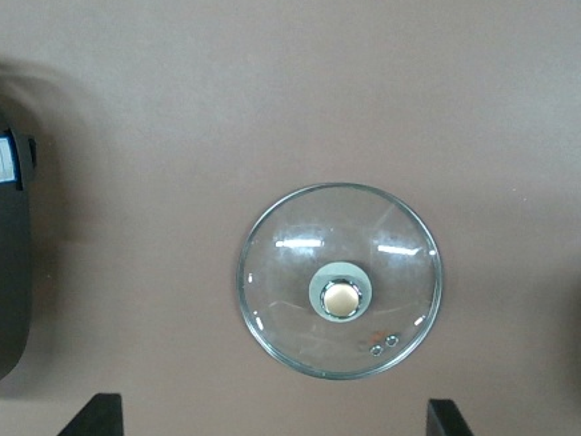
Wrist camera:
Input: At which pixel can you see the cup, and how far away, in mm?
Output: Not found
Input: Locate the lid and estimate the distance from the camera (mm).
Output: (x=340, y=282), 556 mm
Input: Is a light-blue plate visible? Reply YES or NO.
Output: NO
